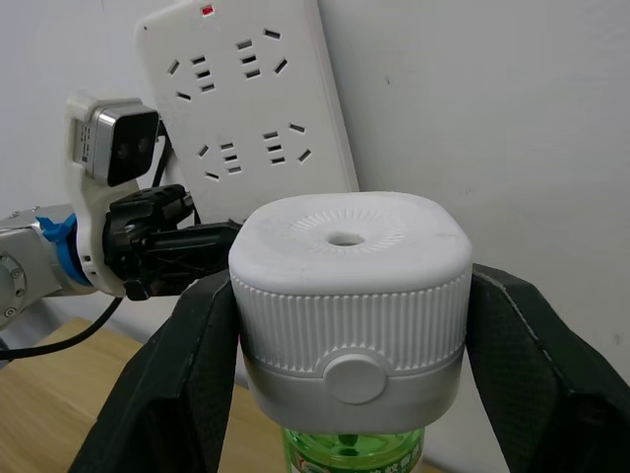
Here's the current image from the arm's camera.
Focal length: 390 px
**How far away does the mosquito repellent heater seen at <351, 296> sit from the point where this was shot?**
About 74 mm from the camera.

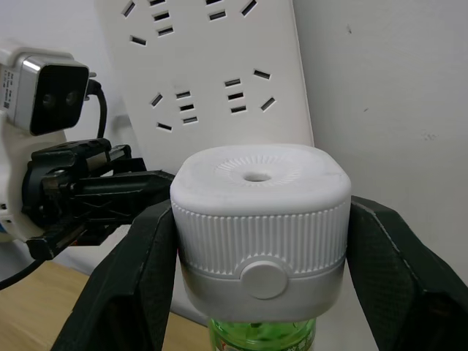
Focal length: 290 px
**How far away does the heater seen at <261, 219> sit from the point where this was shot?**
About 75 mm from the camera.

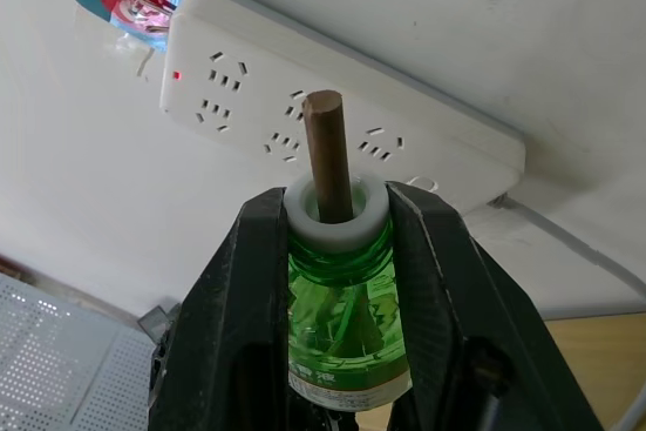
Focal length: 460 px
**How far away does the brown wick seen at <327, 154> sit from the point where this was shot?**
About 83 mm from the camera.

